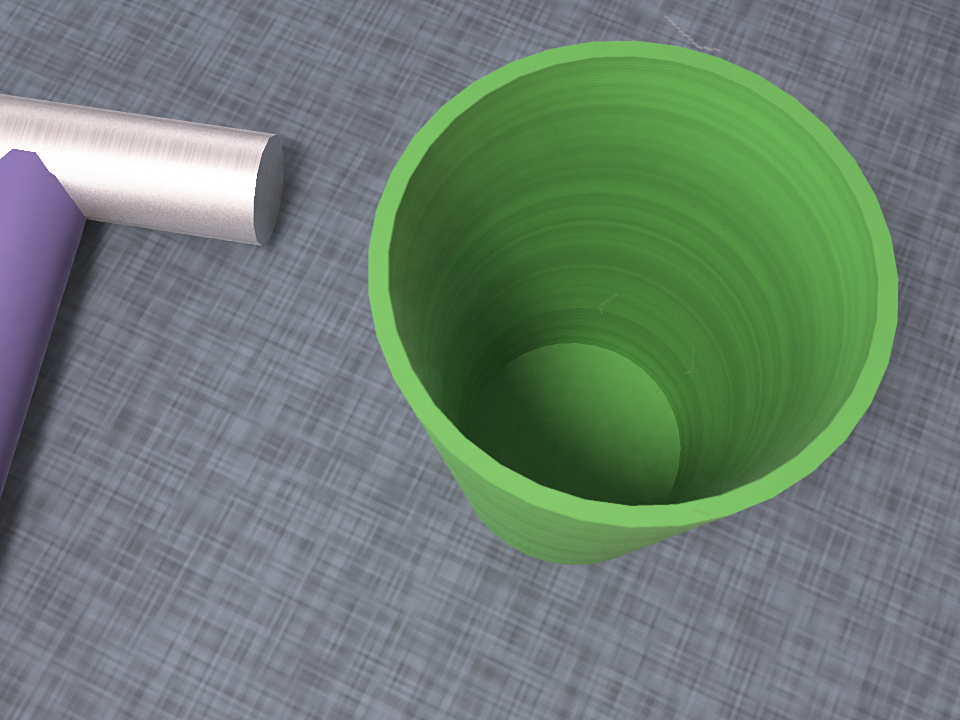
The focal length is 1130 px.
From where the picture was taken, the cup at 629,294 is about 24.6 cm away.
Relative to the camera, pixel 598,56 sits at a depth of 18.1 cm.
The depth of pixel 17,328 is 25.3 cm.
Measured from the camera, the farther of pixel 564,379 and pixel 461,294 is pixel 564,379.
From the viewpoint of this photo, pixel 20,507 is 26.1 cm away.
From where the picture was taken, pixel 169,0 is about 30.8 cm away.
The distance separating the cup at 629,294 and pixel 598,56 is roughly 7.5 cm.
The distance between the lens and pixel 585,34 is 30.5 cm.
